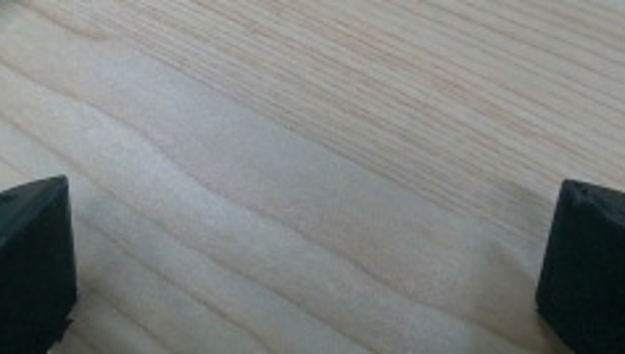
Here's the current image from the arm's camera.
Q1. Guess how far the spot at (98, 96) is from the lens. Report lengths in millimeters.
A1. Approximately 118 millimeters

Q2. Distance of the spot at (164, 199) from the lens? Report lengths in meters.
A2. Approximately 0.108 meters

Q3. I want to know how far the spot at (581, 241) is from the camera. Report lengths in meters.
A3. Approximately 0.085 meters

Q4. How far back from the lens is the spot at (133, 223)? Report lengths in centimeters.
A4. Approximately 10.5 centimeters

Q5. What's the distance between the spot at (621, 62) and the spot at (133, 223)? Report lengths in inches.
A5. Approximately 4.4 inches

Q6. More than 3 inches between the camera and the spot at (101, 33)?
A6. Yes

